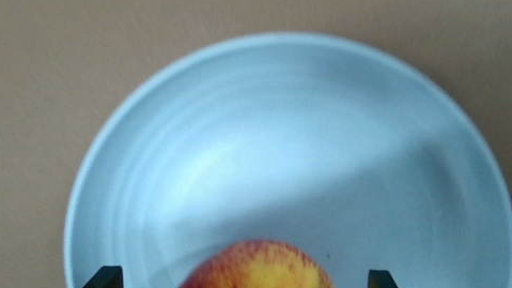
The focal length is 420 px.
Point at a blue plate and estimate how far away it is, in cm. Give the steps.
Location: (306, 140)
Edges: (68, 210), (511, 210)
Apparent size = 511 − 68 = 443 px
Physical size ≈ 19.4 cm
Depth = focal length × physical size / apparent size = 420 × 19.4 / 443 = 18.4 cm
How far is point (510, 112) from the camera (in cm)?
20.0
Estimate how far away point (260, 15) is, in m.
0.200
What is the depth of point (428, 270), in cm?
20.0
